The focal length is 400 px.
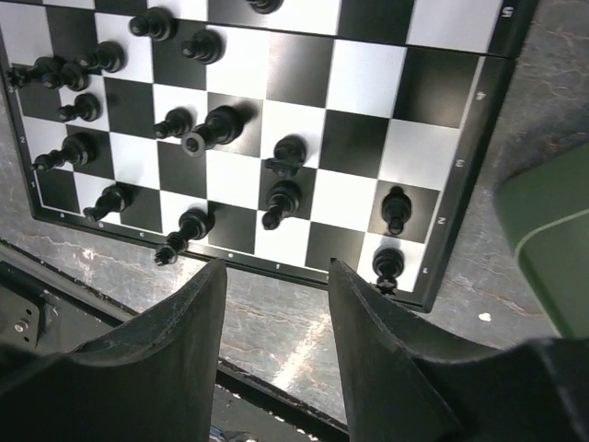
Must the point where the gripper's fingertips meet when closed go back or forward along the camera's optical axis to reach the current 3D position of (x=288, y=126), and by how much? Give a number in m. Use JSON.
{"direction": "forward", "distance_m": 0.055}

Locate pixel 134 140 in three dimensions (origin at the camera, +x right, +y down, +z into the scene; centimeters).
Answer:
(-9.4, -4.7, 23.0)

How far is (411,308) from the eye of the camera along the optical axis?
237 millimetres

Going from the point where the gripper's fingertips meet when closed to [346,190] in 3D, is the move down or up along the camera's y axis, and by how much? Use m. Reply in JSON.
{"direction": "up", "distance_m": 0.034}

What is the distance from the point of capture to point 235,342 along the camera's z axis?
0.312m

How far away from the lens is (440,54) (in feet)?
0.571

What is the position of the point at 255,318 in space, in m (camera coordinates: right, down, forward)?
(-0.029, 0.072, 0.295)

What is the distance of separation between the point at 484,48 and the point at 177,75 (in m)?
0.147

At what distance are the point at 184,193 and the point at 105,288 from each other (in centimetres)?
14.1

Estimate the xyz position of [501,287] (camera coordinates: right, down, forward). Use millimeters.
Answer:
(121, 39, 236)

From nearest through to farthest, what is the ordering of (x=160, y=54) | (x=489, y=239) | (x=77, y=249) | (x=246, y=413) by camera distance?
1. (x=160, y=54)
2. (x=489, y=239)
3. (x=77, y=249)
4. (x=246, y=413)

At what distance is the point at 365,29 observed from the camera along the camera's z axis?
0.176 m

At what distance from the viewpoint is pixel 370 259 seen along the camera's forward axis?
229mm

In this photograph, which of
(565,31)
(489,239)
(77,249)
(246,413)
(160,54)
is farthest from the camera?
(246,413)

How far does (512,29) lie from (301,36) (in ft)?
0.291

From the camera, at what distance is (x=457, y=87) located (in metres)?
0.179

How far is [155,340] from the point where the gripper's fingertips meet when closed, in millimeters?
77

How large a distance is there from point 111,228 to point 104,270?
63mm

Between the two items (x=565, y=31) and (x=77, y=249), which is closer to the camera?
(x=565, y=31)

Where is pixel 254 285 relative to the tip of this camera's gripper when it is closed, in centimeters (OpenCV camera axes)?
(-2.2, 2.8, 13.2)

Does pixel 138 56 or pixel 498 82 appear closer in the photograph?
pixel 498 82

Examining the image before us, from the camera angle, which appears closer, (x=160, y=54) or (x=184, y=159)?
(x=160, y=54)

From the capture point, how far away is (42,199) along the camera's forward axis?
270 millimetres

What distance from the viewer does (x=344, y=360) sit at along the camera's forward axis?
4.38 inches

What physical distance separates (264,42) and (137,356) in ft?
0.545

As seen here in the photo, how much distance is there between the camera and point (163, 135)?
19.8 cm

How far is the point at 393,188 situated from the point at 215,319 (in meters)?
0.123
